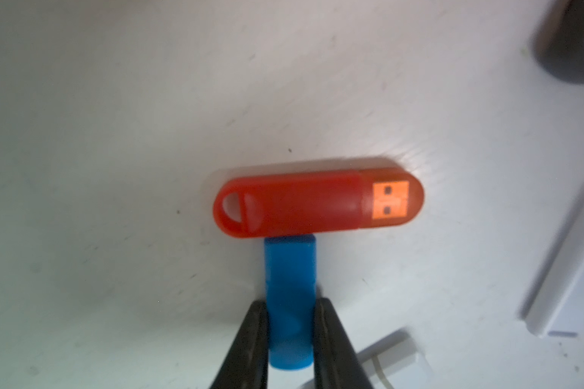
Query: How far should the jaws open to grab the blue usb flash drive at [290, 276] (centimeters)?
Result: My estimate is 1.6 cm.
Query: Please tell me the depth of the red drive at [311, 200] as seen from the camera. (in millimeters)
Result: I'd estimate 74 mm.
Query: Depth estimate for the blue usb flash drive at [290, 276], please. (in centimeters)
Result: 8.2 cm, roughly.
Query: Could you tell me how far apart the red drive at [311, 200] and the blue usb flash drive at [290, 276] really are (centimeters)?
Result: Roughly 2.6 cm.
